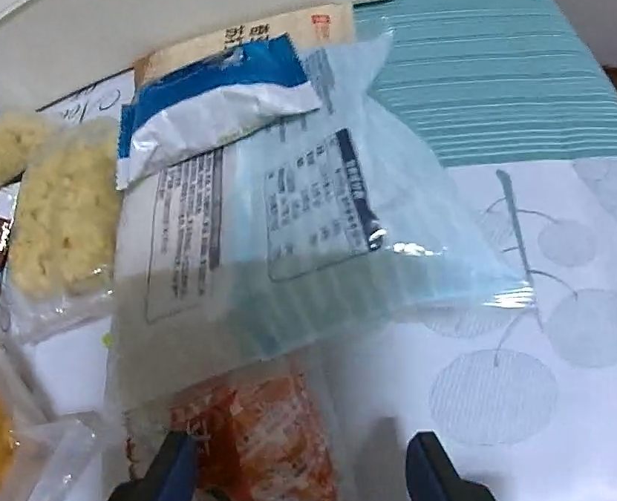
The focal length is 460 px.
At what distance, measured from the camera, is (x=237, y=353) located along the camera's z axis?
120 millimetres

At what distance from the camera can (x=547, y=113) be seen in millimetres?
178

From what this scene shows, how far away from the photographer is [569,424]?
123 millimetres

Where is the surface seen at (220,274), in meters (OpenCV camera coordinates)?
(-0.025, 0.006, 0.126)

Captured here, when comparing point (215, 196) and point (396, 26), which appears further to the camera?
point (396, 26)

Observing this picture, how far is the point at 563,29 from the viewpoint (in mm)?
203

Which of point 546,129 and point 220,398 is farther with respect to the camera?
point 546,129

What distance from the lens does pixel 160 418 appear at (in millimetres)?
125

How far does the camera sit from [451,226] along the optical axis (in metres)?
0.11

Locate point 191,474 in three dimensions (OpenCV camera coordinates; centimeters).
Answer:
(-3.1, 5.7, 10.4)

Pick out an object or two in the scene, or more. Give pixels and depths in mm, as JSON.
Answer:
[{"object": "orange packet", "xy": [269, 448], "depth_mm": 117}, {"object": "tablecloth", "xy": [557, 404], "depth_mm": 127}]

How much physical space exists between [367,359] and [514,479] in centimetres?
6.4

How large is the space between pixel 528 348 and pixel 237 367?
0.312ft

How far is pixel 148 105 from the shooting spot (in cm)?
15.4

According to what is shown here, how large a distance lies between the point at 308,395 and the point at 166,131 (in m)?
0.10

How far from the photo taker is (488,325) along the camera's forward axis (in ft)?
0.47

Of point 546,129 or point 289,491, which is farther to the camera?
point 546,129

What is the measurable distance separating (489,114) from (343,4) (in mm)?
106
